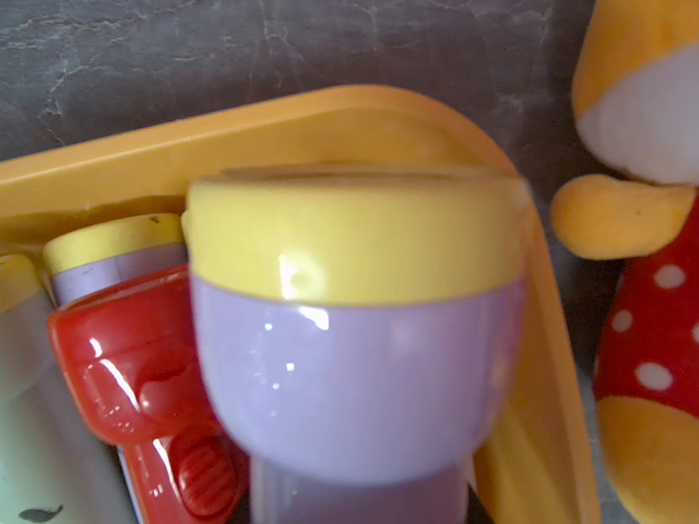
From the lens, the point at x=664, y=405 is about 12.6 centimeters away.
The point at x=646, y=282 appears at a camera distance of 13.9 centimeters.
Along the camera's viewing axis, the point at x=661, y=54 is 12.1 centimeters out.
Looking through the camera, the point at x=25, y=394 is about 12.3 centimeters away.
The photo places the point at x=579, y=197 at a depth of 13.4 centimeters.
